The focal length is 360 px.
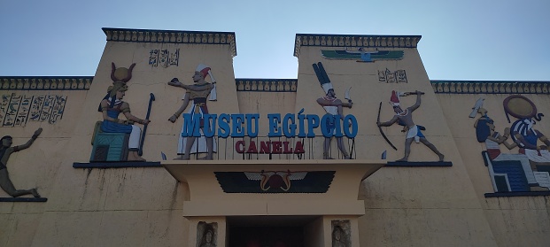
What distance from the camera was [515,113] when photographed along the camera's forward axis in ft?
51.4

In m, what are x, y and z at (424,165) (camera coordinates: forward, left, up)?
(13.78, -5.71, -1.59)

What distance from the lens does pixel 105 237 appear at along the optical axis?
466 inches

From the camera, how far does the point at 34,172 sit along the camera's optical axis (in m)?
13.4

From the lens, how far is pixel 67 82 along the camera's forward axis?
15.2 m

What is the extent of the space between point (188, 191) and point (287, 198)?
3713 mm

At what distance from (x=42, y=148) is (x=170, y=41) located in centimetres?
659

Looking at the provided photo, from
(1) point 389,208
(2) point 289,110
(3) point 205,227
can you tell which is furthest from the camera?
(2) point 289,110

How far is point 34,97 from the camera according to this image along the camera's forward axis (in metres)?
14.9

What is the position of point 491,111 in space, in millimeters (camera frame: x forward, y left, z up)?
(15695, -9394, 539)

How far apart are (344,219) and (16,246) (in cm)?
1103

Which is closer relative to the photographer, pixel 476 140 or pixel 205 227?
pixel 205 227

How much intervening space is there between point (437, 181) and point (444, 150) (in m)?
1.38

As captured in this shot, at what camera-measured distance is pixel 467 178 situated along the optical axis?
13.7 meters

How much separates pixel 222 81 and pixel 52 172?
23.8 feet

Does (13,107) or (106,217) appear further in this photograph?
(13,107)

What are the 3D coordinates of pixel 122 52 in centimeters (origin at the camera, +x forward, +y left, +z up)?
(1536, 648, 301)

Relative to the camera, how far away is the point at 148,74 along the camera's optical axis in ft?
48.8

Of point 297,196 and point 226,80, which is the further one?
point 226,80

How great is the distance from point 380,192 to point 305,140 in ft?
11.0

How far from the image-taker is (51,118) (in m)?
14.5

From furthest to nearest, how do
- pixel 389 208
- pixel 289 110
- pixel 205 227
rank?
1. pixel 289 110
2. pixel 389 208
3. pixel 205 227

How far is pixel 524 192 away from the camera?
550 inches
